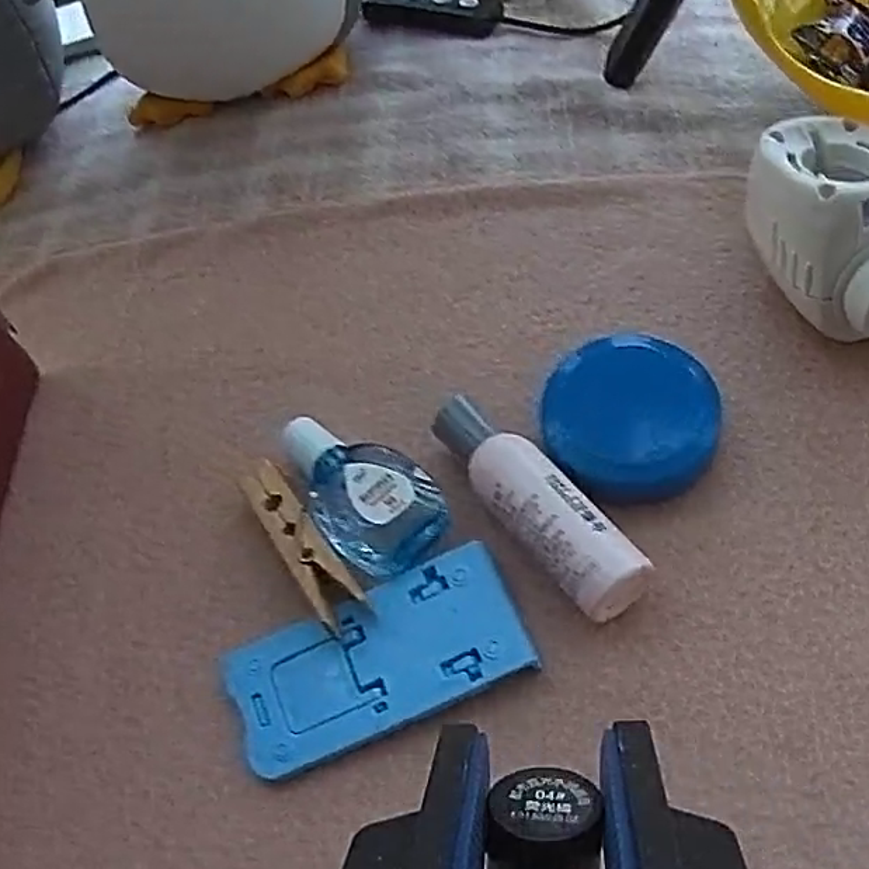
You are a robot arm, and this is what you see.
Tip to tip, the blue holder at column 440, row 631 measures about 3 inches.
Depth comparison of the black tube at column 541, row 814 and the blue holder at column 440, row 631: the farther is the blue holder.
